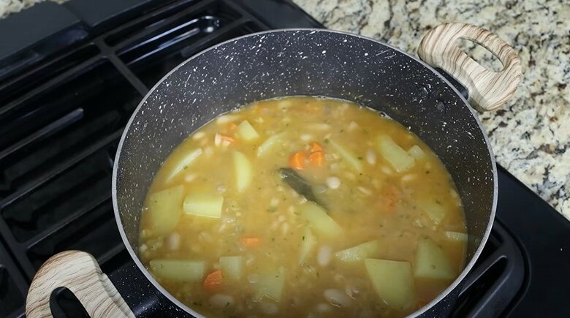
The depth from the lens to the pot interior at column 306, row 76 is 66.0 cm.
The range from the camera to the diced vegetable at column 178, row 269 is 56.7 cm.
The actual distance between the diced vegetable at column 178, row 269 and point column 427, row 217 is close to 16.7 cm.
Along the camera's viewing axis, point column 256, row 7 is 70.1 cm out.
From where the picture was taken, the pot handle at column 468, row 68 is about 57.7 cm away.
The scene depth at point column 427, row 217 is 59.6 cm.
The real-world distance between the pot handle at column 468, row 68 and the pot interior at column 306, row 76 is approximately 13.2 cm.
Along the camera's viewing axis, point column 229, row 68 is 63.6 cm out.
